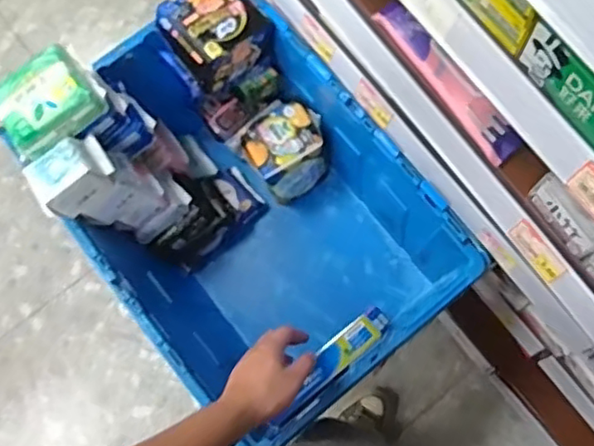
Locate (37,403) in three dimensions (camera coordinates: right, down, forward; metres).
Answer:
(-0.618, 0.443, 1.662)

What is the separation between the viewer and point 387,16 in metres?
0.670

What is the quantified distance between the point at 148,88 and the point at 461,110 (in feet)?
1.938

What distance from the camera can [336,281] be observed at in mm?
1153

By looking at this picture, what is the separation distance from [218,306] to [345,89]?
1.587 feet

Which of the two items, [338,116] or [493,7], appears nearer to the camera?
[493,7]

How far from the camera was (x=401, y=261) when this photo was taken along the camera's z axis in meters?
1.137

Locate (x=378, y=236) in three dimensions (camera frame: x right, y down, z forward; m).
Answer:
(0.155, 0.024, 1.142)

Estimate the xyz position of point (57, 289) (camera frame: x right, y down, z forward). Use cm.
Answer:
(-59.5, 17.1, 172.9)

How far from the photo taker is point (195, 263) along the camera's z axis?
1.189m

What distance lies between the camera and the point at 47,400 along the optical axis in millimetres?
1662

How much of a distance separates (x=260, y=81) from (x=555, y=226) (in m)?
0.594

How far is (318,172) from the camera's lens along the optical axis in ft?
3.758

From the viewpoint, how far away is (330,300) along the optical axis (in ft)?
3.776

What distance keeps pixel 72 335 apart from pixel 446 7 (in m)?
1.445

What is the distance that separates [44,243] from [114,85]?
870mm

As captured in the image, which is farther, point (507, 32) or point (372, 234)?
point (372, 234)

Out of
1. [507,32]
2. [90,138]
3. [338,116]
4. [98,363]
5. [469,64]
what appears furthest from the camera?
[98,363]

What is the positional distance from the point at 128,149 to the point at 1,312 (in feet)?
3.200

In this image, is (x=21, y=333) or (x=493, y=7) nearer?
(x=493, y=7)

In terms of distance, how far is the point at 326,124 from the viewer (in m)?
1.075

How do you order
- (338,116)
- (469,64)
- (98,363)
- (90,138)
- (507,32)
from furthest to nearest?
(98,363) → (338,116) → (90,138) → (469,64) → (507,32)

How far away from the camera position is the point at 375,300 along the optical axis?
1.129 metres
